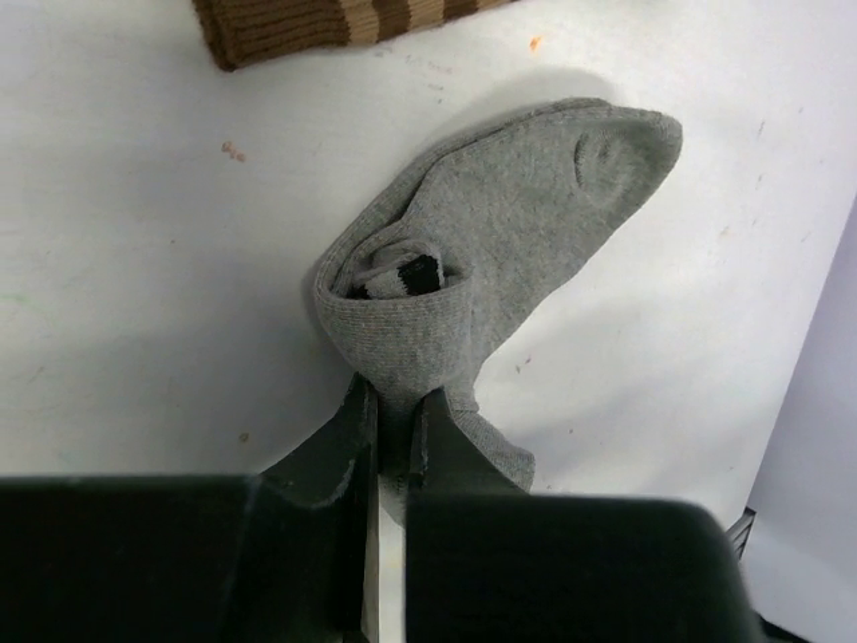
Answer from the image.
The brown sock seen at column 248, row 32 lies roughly 93 mm from the fingertips.
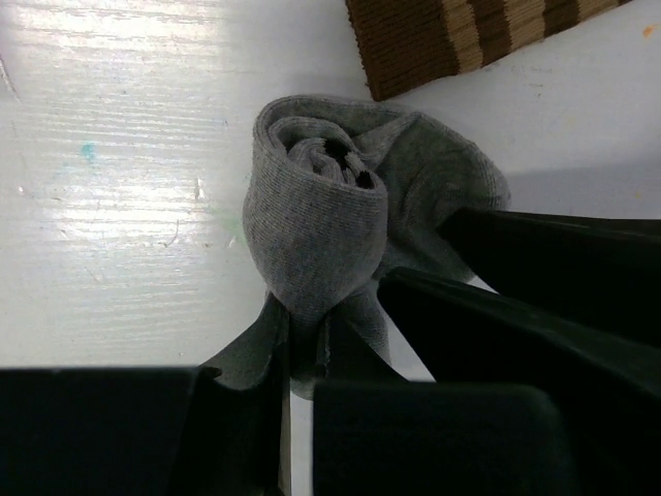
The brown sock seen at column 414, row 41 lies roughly 94 mm from the fingertips.
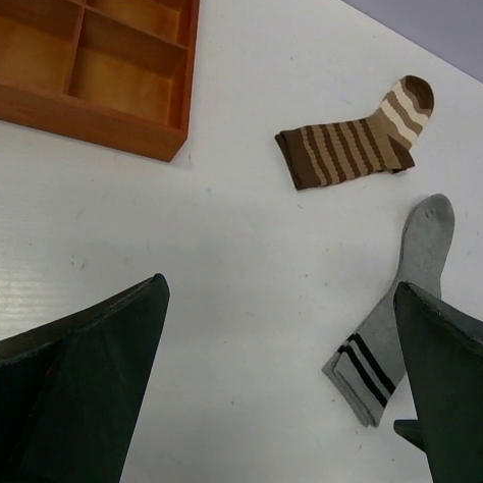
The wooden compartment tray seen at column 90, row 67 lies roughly 305 mm from the fingertips.
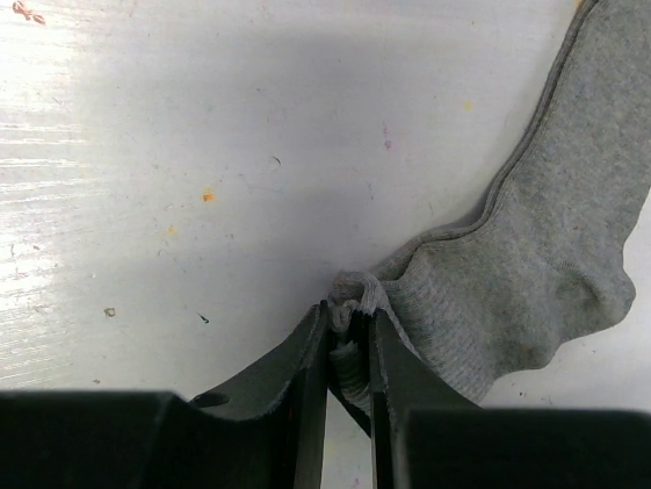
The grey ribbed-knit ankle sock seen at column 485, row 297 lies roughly 60 mm from the fingertips.
